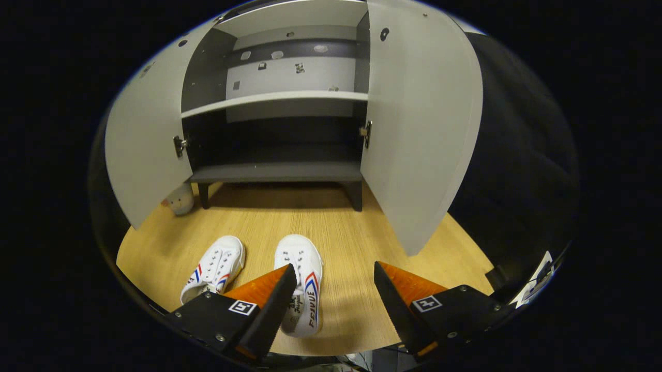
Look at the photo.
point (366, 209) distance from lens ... 42.1 cm
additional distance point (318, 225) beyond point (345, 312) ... 18.1 cm
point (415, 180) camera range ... 16.9 cm
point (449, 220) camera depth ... 38.1 cm
